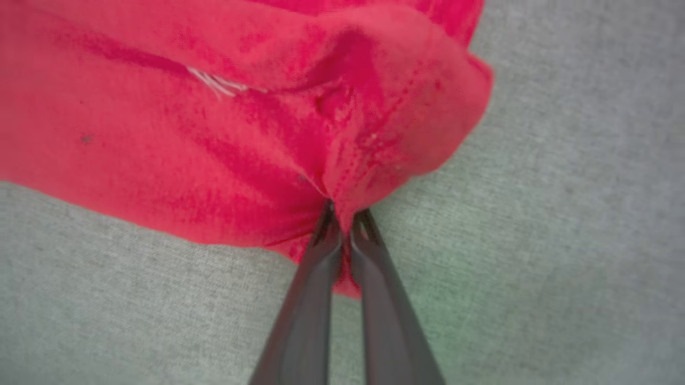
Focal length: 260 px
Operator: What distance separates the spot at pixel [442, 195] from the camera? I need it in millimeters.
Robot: 92 mm
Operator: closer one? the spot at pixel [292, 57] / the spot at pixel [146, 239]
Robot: The spot at pixel [292, 57]
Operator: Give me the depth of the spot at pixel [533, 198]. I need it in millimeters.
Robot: 92 mm
